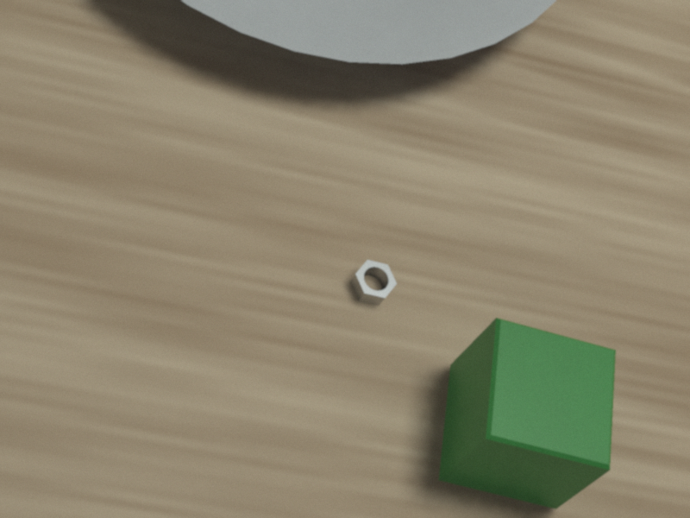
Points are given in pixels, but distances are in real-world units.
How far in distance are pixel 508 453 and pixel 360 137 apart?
0.102m

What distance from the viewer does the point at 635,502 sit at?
427mm

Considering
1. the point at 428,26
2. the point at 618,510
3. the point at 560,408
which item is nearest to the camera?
the point at 560,408

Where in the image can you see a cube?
[529, 414]

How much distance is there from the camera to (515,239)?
45.1 cm

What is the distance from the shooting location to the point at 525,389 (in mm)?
394

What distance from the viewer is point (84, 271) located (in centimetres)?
40.6

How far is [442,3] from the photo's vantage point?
0.463 meters

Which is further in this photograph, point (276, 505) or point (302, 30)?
point (302, 30)

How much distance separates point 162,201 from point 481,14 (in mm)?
105

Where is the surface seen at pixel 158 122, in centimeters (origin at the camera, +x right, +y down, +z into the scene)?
(-4.8, -3.5, 43.1)

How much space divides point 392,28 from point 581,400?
0.116m

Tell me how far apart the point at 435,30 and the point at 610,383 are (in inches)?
4.34

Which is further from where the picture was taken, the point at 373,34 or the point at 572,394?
the point at 373,34

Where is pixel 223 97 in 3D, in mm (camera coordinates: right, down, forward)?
(-32, -42, 441)

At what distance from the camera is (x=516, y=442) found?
388 mm

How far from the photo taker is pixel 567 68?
1.585 feet

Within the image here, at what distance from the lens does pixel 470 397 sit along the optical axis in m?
0.404
